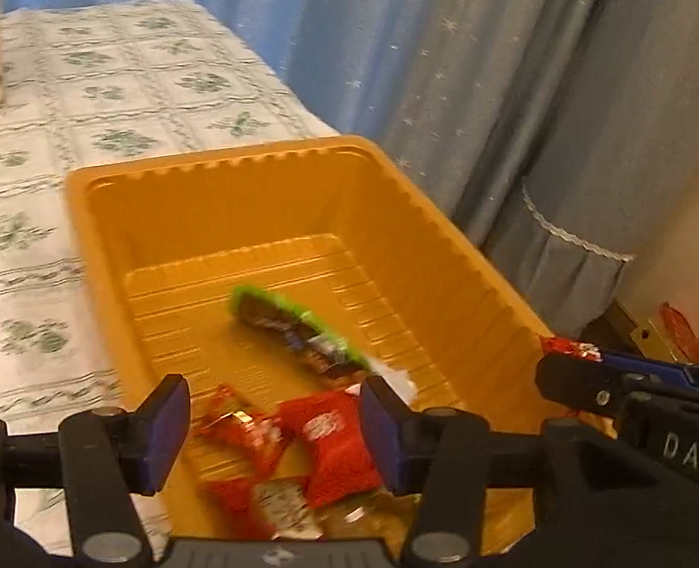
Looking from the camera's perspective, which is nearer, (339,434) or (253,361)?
(339,434)

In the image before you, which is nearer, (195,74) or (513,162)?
(195,74)

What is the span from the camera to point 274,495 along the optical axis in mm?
225

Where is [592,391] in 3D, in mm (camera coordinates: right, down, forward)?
(87, 38, 185)

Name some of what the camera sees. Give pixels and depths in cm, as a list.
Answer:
- green-edged snack bar [292, 328]: 30.2 cm
- orange tray [262, 167]: 34.9 cm
- large red packet [333, 448]: 25.7 cm

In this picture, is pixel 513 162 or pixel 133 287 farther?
pixel 513 162

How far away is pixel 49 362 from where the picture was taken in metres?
0.27

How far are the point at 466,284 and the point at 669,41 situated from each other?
0.96 metres

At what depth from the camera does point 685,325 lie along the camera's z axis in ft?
4.53

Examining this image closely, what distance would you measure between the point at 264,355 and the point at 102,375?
0.09m

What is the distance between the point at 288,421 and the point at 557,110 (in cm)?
118.8

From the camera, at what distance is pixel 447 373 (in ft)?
1.11

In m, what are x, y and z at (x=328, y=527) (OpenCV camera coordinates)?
(-0.007, 0.113, 0.244)

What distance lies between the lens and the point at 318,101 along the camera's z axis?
1.00 metres

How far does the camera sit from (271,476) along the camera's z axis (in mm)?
262

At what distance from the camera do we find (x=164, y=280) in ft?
1.09

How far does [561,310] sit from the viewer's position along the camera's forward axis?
1.42 meters

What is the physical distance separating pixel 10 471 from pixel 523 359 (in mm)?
267
